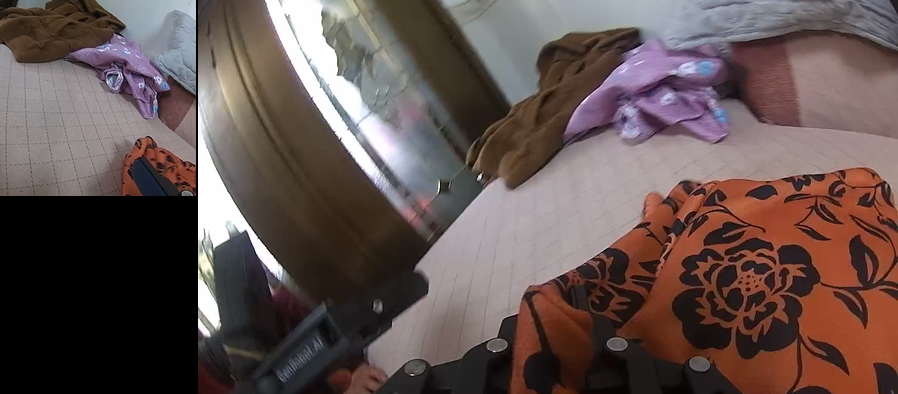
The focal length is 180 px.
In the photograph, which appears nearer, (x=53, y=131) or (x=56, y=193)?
(x=56, y=193)

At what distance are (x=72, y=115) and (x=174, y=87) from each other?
392 millimetres

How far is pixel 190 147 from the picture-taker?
519mm

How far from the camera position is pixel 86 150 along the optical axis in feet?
0.921

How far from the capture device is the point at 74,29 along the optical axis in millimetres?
489

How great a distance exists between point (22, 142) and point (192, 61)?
486mm

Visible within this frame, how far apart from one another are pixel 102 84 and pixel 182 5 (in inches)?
22.42

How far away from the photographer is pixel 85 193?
0.217 metres

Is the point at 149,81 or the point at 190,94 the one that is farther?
the point at 190,94

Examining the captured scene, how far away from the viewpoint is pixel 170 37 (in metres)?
0.567

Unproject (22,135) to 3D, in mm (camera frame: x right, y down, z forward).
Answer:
(-110, 57, 237)

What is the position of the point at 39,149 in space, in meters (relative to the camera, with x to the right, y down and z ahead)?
(-0.083, 0.076, 0.235)

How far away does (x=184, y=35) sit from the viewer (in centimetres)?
51.1

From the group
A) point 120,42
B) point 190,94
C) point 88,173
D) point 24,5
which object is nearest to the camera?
point 88,173

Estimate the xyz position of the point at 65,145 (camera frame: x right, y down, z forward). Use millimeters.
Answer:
(-51, 75, 267)

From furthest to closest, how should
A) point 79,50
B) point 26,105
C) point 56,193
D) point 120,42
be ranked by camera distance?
point 120,42, point 79,50, point 26,105, point 56,193

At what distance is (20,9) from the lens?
484mm

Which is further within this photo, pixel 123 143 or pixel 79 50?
pixel 79 50

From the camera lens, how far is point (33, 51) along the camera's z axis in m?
0.395

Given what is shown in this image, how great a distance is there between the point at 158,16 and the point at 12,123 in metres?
0.746

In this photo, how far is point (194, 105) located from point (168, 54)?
7.70 inches

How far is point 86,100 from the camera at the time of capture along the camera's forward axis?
0.395m

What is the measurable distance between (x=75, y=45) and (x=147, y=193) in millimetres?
430
